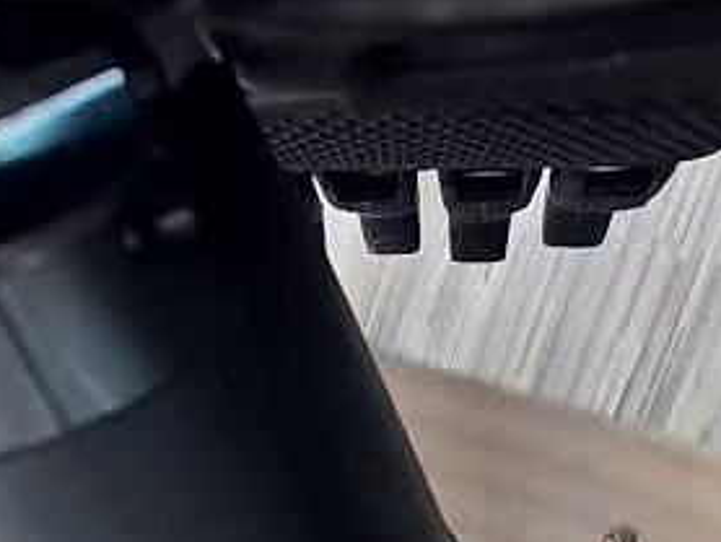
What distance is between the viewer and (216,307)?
0.057 m

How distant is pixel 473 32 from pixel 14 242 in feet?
0.109

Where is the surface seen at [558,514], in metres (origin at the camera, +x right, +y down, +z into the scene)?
(0.057, 0.069, 0.217)

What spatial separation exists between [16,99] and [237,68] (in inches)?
0.61

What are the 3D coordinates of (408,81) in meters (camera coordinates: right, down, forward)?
(0.004, -0.014, 0.060)

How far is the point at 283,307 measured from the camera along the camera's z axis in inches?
2.42

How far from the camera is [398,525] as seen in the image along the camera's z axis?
6.8 centimetres

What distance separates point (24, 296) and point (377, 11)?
0.030 m

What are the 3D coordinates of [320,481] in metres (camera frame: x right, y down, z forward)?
(-0.003, 0.017, 0.062)

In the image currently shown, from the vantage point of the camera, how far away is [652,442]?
0.711 feet

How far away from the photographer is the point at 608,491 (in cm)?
21.6

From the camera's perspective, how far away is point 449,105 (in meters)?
0.066

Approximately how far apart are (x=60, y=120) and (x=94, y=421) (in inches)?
0.81

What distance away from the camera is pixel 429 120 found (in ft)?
0.231

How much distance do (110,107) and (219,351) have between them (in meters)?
0.018

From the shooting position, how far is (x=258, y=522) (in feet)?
0.192

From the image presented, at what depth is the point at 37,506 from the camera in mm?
57
